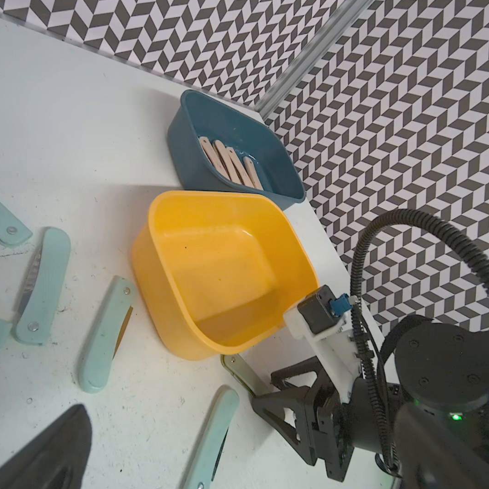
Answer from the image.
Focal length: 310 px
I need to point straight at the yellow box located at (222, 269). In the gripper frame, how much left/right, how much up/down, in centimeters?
Left: 0.7 cm / down: 13.4 cm.

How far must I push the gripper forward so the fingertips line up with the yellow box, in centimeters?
29.0 cm.

